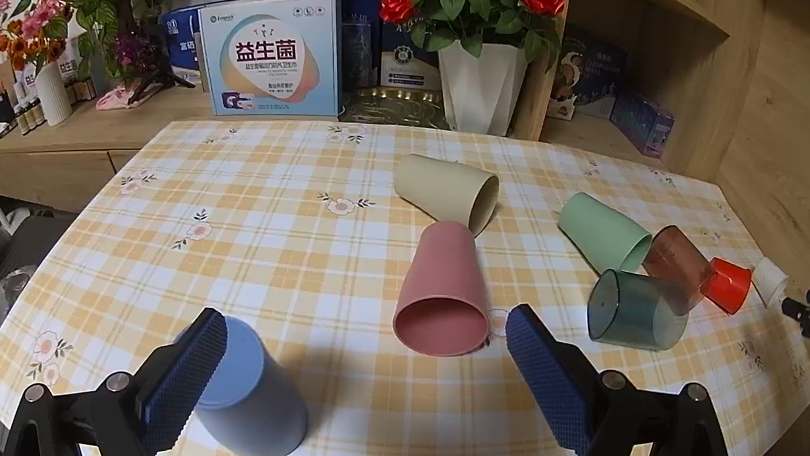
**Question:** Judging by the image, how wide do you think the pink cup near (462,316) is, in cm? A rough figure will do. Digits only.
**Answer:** 6

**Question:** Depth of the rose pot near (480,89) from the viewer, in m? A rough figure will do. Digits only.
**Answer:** 0.52

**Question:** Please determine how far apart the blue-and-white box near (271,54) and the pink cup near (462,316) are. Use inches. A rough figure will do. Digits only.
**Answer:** 22

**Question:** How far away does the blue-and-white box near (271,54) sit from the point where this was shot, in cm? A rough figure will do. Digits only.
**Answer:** 59

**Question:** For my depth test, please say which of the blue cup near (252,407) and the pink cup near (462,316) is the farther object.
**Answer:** pink cup

